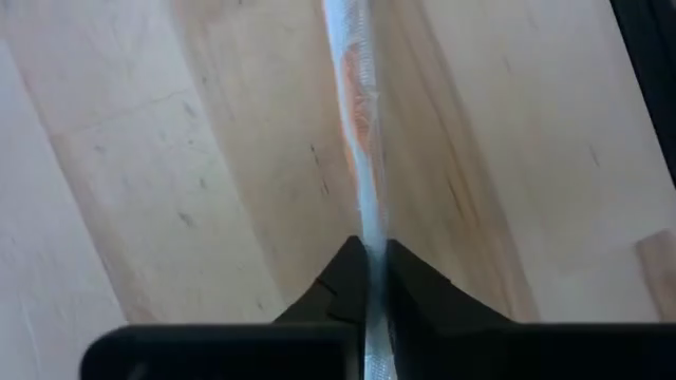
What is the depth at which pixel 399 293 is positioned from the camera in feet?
0.251

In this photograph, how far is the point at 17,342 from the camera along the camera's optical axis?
131 millimetres

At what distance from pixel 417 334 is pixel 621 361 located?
0.114 feet

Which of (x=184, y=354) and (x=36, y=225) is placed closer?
(x=184, y=354)

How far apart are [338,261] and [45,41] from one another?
14.3cm

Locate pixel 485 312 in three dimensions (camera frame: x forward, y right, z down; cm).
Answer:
(6.2, 2.6, 2.2)

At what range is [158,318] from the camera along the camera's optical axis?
5.22 inches

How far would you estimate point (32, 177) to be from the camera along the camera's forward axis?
0.433ft

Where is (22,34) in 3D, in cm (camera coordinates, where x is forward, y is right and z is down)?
(13.0, -12.2, -6.1)

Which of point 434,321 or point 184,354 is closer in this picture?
point 184,354

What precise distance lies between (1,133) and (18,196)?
0.98 inches

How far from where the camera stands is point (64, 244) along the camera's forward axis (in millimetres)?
133

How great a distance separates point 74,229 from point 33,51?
0.070 m

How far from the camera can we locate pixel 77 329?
13.4cm

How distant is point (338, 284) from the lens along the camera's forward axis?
7.3cm

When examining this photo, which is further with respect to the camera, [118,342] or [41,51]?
[41,51]

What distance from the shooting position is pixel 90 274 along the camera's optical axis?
0.439 feet
